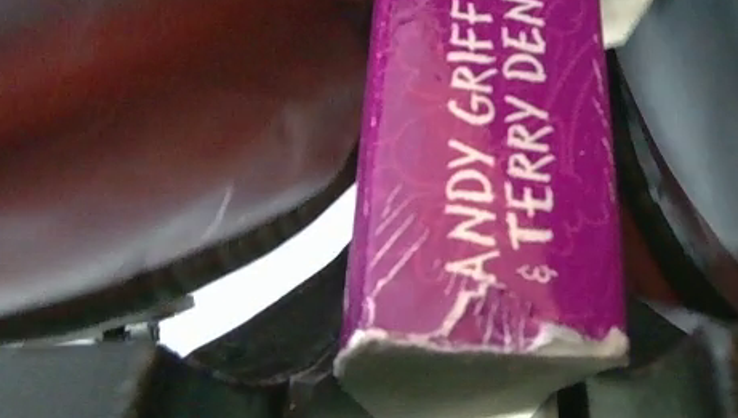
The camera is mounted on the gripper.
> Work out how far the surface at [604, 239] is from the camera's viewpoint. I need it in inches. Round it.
3 inches
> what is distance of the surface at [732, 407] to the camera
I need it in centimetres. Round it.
3 centimetres
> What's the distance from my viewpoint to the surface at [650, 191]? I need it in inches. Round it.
10 inches
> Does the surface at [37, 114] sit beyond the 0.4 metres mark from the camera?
no
